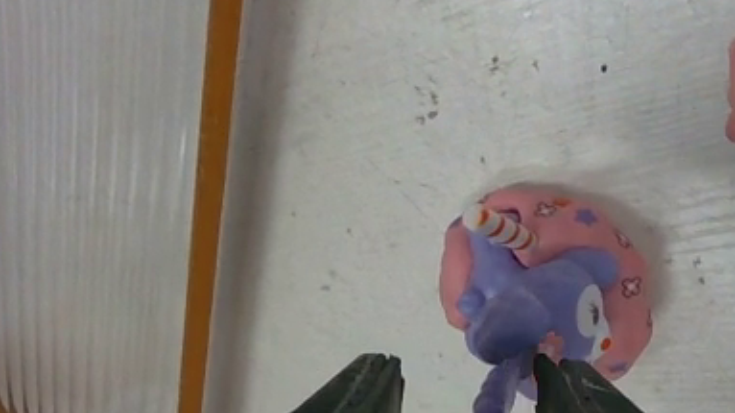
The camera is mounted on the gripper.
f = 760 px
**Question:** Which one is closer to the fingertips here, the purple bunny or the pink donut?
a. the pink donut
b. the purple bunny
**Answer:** b. the purple bunny

